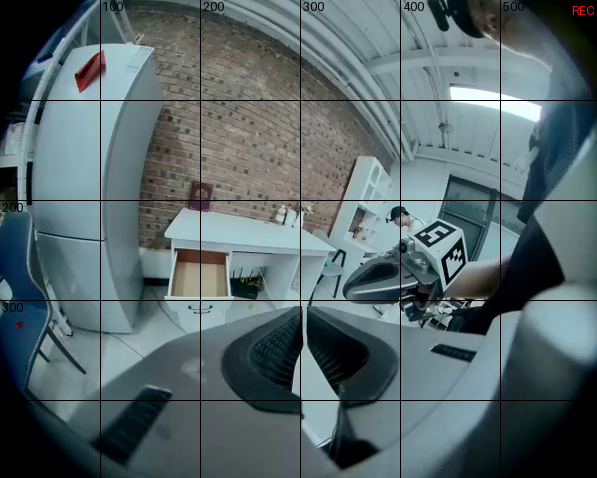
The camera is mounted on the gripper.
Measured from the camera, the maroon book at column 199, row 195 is 92.4 centimeters away.
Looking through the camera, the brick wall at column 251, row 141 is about 102.4 centimeters away.
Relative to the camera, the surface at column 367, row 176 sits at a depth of 162.5 centimeters.
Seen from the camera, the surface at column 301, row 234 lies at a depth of 138.2 centimeters.
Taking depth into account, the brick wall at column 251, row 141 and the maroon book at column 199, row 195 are 62.1 centimeters apart.
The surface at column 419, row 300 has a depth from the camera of 17.4 centimeters.
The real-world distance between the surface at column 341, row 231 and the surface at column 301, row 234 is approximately 72.0 centimeters.
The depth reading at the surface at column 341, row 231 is 185.6 centimeters.
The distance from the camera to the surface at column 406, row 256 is 19.6 centimeters.
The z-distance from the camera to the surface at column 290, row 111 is 107.6 centimeters.
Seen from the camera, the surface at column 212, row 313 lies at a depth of 78.9 centimeters.
